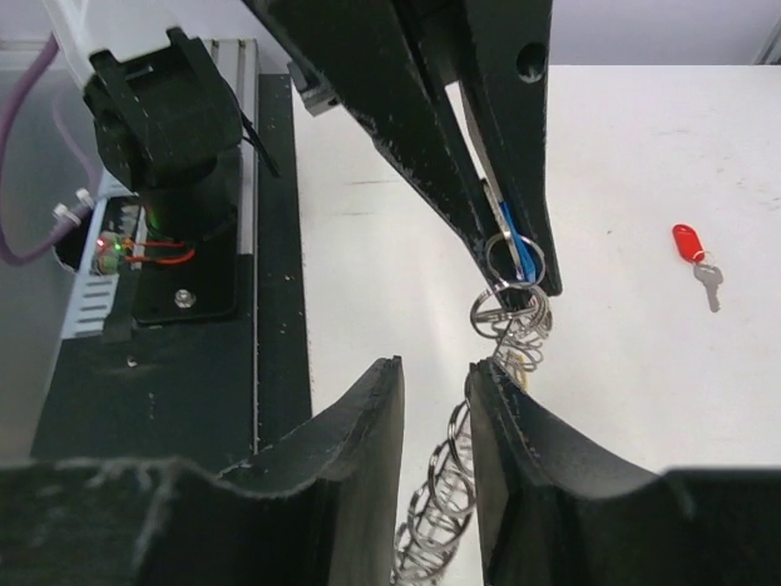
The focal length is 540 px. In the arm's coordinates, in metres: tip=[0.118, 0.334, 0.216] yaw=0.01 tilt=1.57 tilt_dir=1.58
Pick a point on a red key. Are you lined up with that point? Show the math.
Red key: at (688, 245)
Going straight down, the gripper lands at: (408, 565)
Offset right in the picture ≈ 0.241 m
Offset up in the picture ≈ 0.271 m
Picture right, in the arm's axes = (cos(yaw), sin(yaw)) = (cos(0.01), sin(0.01)) = (1.000, 0.010)
Picture up, in the arm's axes = (-sin(yaw), cos(yaw)) = (-0.010, 1.000)
Move = offset right × picture right + offset up × picture up = 0.241 × (1.000, 0.010) + 0.271 × (-0.010, 1.000) = (0.238, 0.273) m
Target = tip + move = (0.118, 0.334) + (0.238, 0.273) = (0.356, 0.607) m
Distance to move = √(0.238² + 0.273²) = 0.362 m
Lined up (within 0.02 m)? 0.362 ≥ 0.02, so no
